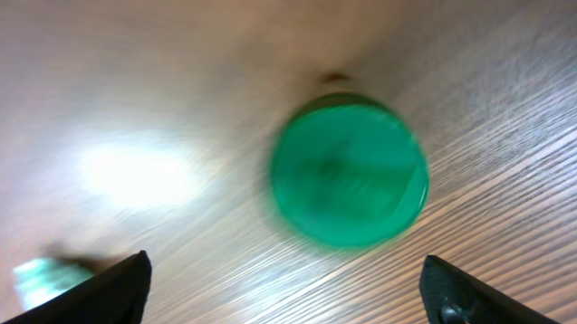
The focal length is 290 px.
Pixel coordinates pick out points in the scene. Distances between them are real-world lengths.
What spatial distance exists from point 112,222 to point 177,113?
0.365 ft

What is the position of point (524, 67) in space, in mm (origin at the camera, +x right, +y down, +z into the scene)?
(124, -50, 155)

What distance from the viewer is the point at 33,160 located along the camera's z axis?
21.5cm

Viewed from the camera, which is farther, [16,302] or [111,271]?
[16,302]

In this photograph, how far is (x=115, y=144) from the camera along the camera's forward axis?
0.202 m

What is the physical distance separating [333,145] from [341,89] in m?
0.034

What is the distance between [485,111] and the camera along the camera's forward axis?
0.164 metres

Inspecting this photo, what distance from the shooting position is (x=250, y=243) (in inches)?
8.74

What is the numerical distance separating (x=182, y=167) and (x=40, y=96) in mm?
105

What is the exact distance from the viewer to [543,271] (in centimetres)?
20.1

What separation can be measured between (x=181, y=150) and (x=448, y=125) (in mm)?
168

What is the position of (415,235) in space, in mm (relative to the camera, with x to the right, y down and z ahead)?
(87, 51, 202)

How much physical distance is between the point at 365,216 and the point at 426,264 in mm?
103

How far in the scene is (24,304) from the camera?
0.283m

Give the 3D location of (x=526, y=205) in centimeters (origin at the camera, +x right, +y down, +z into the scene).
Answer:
(14.9, 2.7, 18.4)

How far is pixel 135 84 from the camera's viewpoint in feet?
0.606

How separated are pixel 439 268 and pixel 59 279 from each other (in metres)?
0.318

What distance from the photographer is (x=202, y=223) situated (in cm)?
21.9

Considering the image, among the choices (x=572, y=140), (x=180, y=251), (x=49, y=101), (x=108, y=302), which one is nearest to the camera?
(x=108, y=302)

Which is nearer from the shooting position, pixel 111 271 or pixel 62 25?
pixel 111 271

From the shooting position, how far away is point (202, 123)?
18.9 centimetres

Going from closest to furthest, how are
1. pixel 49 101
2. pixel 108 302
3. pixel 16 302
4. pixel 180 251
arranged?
pixel 108 302 → pixel 49 101 → pixel 180 251 → pixel 16 302
